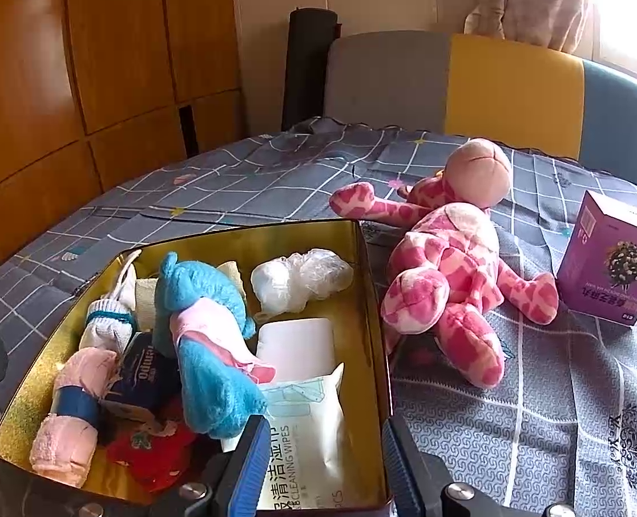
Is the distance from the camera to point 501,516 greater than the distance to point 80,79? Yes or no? no
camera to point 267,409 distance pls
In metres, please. 0.168 metres, roughly.
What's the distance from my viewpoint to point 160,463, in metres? Roughly 0.151 metres.
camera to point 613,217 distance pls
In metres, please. Estimated at 0.238 metres.
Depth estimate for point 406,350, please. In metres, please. 0.268 metres from the camera.
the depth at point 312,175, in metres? Point 312,175 sits about 0.622 metres away.
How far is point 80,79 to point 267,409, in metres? 1.082 metres
